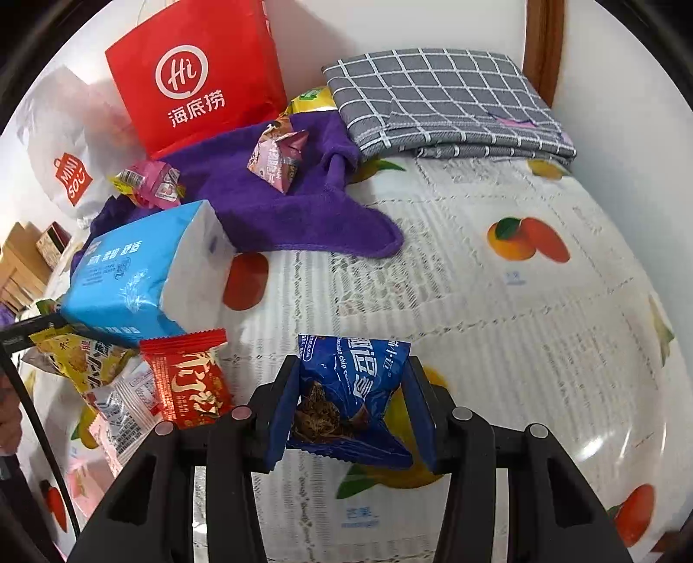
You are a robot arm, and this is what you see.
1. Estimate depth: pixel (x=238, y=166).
Approx. 28.2cm
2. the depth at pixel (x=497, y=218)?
Approx. 19.2cm
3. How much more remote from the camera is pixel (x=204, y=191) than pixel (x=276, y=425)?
Approx. 18.9cm
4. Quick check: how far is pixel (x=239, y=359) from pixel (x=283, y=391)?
Approx. 7.6cm
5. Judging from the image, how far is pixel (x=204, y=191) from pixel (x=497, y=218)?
Approx. 30.8cm
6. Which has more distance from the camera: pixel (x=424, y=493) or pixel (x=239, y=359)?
Pixel (x=239, y=359)
